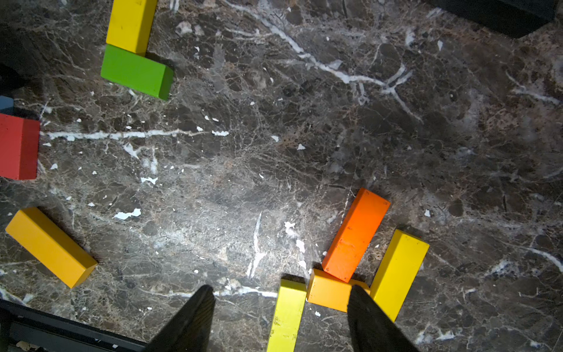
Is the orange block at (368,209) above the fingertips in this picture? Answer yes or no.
yes
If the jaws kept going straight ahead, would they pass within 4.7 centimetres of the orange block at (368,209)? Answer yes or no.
no
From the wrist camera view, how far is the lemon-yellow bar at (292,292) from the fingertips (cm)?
12.7 centimetres
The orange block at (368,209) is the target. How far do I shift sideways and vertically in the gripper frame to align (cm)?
right: 8.8 centimetres and down: 2.5 centimetres
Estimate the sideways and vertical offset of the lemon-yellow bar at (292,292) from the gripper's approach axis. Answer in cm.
right: 1.3 centimetres and down: 10.3 centimetres
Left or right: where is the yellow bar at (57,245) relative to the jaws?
left
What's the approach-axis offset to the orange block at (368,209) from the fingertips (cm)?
10.2 centimetres
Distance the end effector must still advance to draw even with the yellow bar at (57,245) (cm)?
9.5 centimetres
